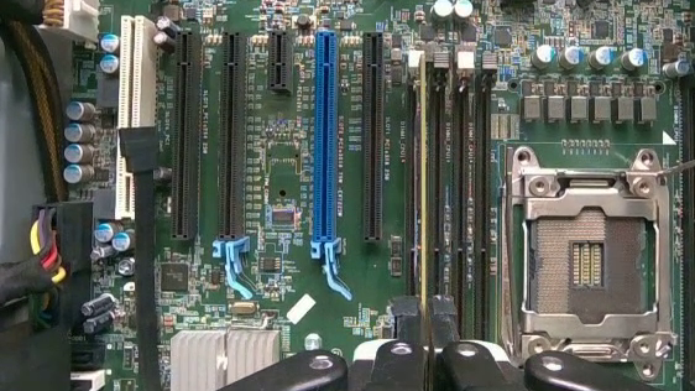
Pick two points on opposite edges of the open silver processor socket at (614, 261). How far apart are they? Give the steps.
Actual size ≈ 6.7 cm
Opposite edges: (521, 265), (670, 259)
Apparent size = √((670 - 521)² + (265 - 259)²) = 149 px
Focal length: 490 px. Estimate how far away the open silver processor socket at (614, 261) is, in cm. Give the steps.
Depth = focal length × actual size / apparent size = 490 × 6.7 / 149 = 22.0 cm
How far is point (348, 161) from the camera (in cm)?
21.6
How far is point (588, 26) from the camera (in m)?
0.220
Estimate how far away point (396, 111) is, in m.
0.217
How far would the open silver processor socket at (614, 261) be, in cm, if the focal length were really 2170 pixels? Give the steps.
Depth = focal length × actual size / apparent size = 2170 × 6.7 / 149 = 97.6 cm
